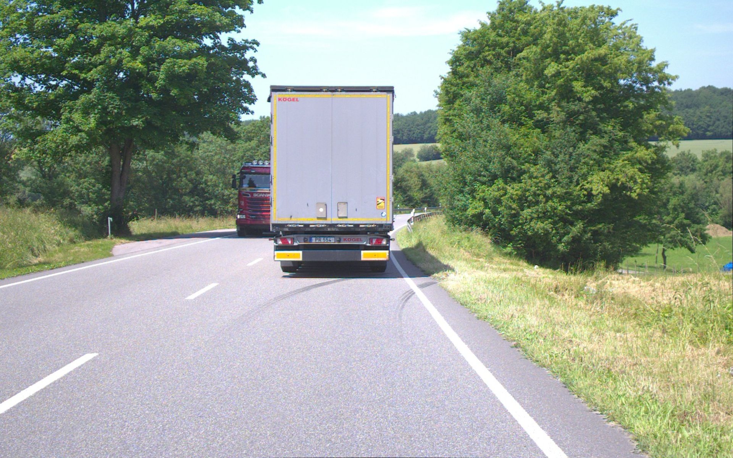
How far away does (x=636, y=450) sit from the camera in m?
8.07

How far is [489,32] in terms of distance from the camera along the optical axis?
58.9 meters

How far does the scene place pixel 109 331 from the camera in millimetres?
15352

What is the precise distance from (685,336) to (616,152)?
38.8 m

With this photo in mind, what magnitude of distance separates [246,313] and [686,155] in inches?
1568

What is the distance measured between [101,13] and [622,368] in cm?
4991

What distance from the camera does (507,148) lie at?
5275 cm

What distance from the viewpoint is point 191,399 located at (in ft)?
33.4

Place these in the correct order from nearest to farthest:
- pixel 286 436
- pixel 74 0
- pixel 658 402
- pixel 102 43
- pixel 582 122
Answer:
pixel 286 436 < pixel 658 402 < pixel 582 122 < pixel 102 43 < pixel 74 0

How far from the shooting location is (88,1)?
61329 mm

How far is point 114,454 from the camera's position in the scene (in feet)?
26.1

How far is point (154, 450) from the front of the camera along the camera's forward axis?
799cm

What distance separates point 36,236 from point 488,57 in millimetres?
23812

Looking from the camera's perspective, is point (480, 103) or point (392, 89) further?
point (480, 103)

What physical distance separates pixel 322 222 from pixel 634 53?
95.4 ft

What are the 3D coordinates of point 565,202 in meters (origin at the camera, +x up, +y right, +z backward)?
(0.84, 7.99, -51.80)

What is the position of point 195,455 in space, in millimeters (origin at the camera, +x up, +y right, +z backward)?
(-1395, -1026, -7955)

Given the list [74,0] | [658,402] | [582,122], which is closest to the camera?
[658,402]

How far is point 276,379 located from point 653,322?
6.32 m

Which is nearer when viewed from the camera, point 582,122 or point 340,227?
point 340,227

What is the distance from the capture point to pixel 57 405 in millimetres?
9787

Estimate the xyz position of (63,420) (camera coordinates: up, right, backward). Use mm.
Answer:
(-1354, -2088, -9084)

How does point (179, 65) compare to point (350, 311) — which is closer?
point (350, 311)
